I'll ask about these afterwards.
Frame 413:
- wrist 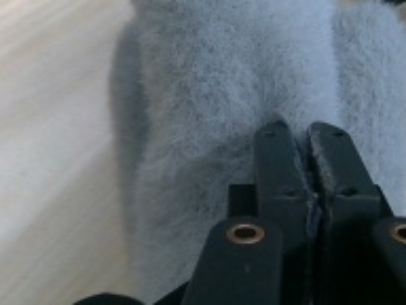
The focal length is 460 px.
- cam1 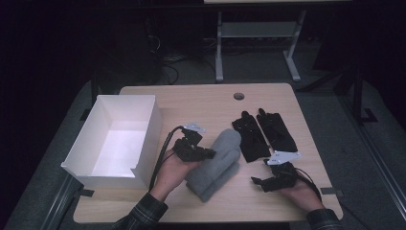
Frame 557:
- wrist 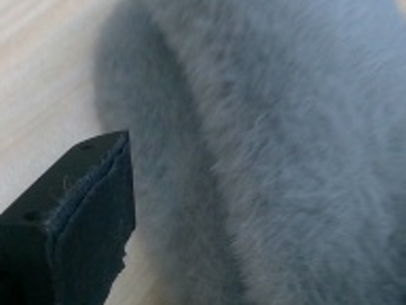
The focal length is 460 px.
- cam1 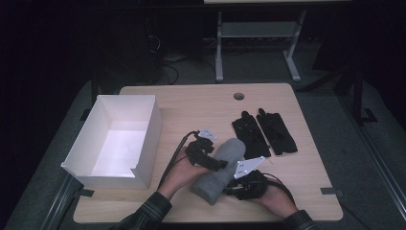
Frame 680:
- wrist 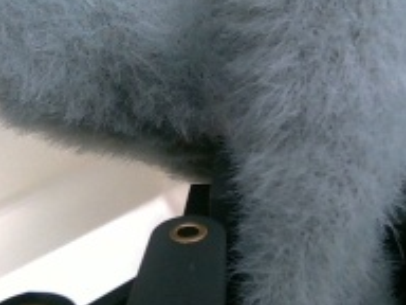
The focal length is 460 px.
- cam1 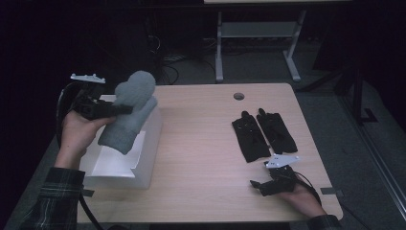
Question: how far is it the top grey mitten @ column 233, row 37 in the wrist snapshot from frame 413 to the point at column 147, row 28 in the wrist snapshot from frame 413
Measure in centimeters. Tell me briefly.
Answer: Roughly 2.8 centimetres in a straight line.

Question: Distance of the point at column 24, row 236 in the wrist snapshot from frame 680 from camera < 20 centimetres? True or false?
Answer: False

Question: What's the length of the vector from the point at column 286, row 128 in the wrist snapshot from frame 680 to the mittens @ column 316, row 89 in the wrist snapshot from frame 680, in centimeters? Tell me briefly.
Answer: 0.8 centimetres or so.

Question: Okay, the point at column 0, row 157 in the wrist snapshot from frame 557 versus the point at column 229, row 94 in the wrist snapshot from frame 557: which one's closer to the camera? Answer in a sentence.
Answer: The point at column 229, row 94 in the wrist snapshot from frame 557 is the nearer one.

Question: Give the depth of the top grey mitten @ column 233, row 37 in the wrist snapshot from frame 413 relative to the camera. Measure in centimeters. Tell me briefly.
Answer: 12.2 centimetres from the camera.

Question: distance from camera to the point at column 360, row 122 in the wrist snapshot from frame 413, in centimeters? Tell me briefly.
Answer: 12.8 centimetres or so.

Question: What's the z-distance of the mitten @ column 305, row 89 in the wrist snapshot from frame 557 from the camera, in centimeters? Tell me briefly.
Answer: Close to 8.4 centimetres.

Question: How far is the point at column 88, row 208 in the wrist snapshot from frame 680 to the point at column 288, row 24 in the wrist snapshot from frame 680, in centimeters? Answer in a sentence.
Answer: That's roughly 29.2 centimetres.

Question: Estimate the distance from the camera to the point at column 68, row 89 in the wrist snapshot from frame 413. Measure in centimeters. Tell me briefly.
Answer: 21.9 centimetres, roughly.

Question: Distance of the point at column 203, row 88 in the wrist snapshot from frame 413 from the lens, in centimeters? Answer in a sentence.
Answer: The camera is 12.2 centimetres from the point at column 203, row 88 in the wrist snapshot from frame 413.

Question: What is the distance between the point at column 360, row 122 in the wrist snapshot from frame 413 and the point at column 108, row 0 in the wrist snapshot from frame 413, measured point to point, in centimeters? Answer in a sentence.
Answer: It comes to 16.4 centimetres.

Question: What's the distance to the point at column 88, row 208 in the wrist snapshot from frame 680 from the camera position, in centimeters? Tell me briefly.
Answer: Depth: 34.5 centimetres.

